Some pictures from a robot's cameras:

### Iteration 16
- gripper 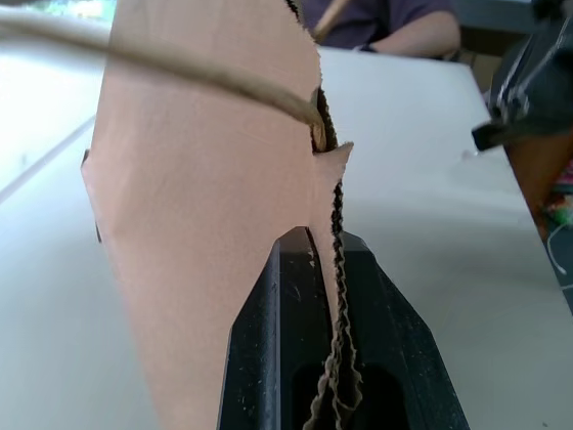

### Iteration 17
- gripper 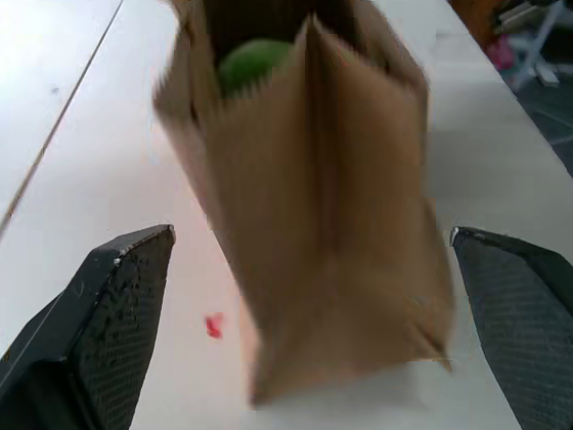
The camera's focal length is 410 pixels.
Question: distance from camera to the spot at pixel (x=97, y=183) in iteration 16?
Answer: 10.2 inches

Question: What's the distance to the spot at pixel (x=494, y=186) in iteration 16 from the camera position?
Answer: 13.6 inches

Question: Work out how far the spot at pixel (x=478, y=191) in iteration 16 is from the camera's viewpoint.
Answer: 13.3 inches

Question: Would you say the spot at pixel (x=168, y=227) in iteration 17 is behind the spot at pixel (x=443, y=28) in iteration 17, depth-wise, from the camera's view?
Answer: no

